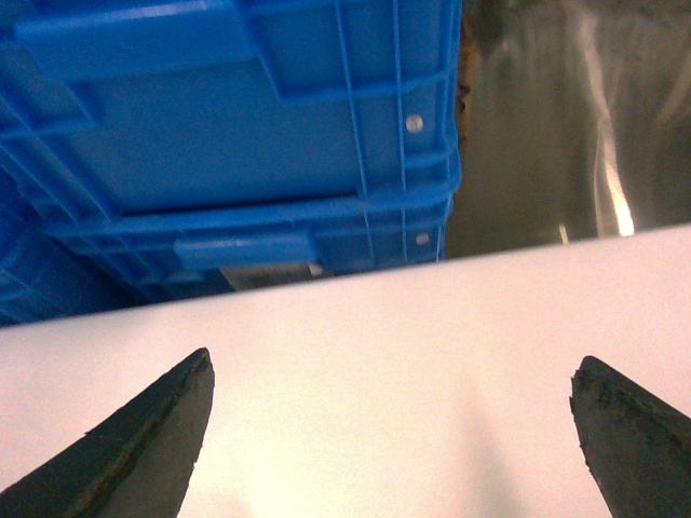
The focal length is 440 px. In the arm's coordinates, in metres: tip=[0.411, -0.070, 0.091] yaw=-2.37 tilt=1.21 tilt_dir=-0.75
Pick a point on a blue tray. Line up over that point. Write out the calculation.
Blue tray: pixel (239, 120)
Spot straight below the gripper: (416, 512)
Offset right in the picture ≈ -0.084 m
Offset up in the picture ≈ 0.178 m
Picture right, in the arm's axes = (cos(yaw), sin(yaw)) = (cos(-2.37), sin(-2.37)) = (-0.717, -0.697)
Picture up, in the arm's axes = (-sin(yaw), cos(yaw)) = (0.697, -0.717)
Move = offset right × picture right + offset up × picture up = -0.084 × (-0.717, -0.697) + 0.178 × (0.697, -0.717) = (0.184, -0.069) m
Goal = tip + move = (0.411, -0.070) + (0.184, -0.069) = (0.595, -0.139) m
Length of the move = √(0.184² + (-0.069)²) = 0.197 m
Lined up before moving (within 0.02 m)? 0.197 ≥ 0.02, so no
